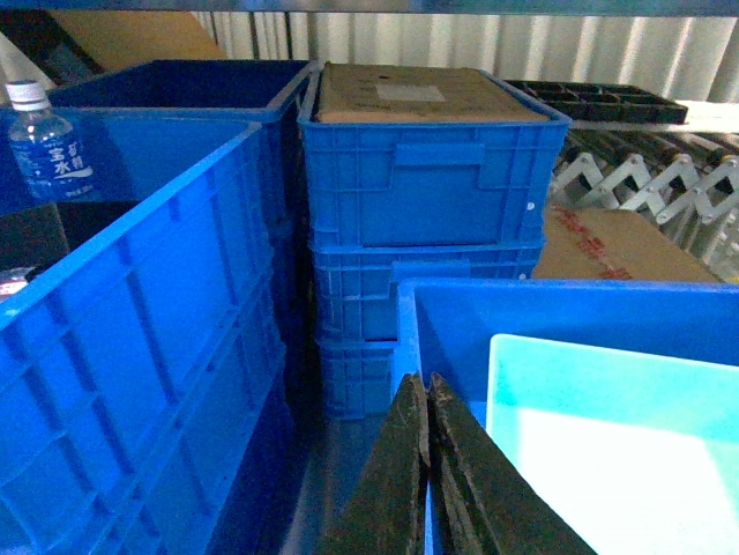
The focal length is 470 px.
<question>Estimate how far from the lens the spot at (415, 212) is. Answer in millimeters.</question>
<answer>about 589 millimetres</answer>
<question>the depth at the spot at (461, 90)? Answer in millimeters.</question>
<answer>about 727 millimetres</answer>
<question>Give me the depth of the spot at (546, 169). Answer in millimeters.</question>
<answer>about 585 millimetres</answer>
<question>Compute the depth of the spot at (394, 106) in camera coordinates. Answer in millimeters.</question>
<answer>about 622 millimetres</answer>
